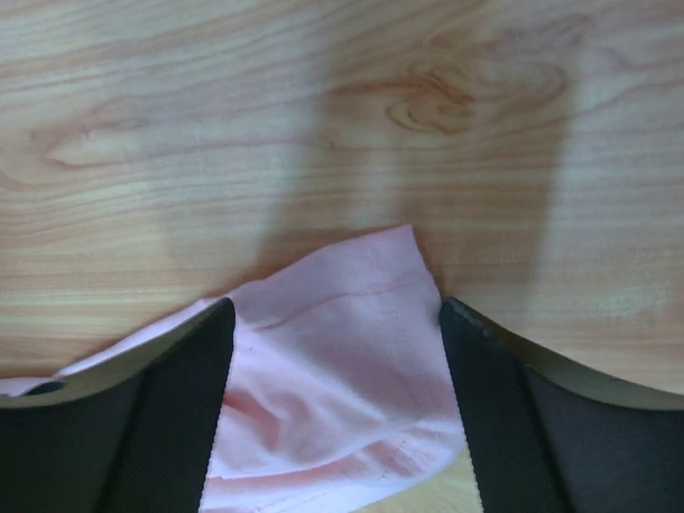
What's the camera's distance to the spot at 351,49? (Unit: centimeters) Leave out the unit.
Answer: 11.7
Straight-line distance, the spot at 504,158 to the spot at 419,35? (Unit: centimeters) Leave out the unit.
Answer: 4.1
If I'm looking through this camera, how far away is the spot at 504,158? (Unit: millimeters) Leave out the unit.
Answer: 122
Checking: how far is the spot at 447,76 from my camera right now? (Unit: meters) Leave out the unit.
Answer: 0.115
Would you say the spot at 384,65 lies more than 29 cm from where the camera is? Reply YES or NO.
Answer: NO.
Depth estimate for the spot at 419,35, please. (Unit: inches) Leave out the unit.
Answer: 4.4
